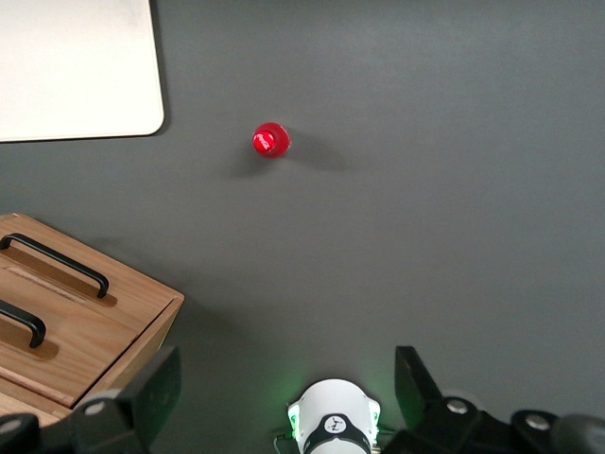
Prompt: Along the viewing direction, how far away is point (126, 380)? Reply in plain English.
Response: I'd say 48.1 cm.

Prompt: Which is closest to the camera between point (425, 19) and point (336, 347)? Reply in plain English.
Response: That's point (425, 19).

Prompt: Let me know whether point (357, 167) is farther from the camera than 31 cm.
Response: Yes

